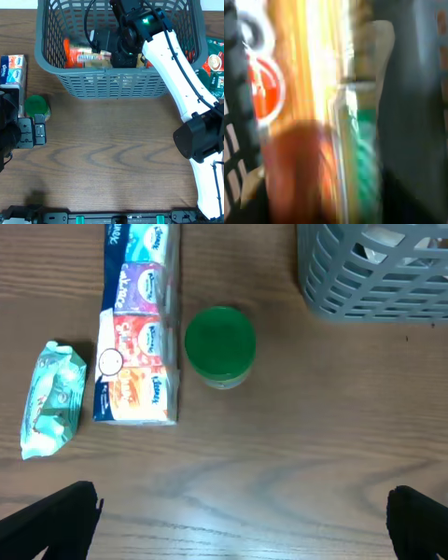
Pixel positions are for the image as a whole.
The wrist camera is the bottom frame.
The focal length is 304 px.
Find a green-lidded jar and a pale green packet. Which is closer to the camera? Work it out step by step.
Green-lidded jar: at (220, 343), depth ≈ 27.6 cm
Pale green packet: at (52, 400), depth ≈ 30.8 cm
Depths: 27.6 < 30.8
Closer: green-lidded jar
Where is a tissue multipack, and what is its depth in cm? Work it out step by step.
Location: (138, 327)
Endpoints: (99, 321), (178, 325)
Apparent size = √((178 − 99)² + (325 − 321)²) = 79 px
Actual size ≈ 8.3 cm
Distance = focal length × actual size / apparent size = 304 × 8.3 / 79 = 31.9 cm
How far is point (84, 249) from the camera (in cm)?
37.4
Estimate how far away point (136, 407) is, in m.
0.293
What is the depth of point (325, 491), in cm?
34.1
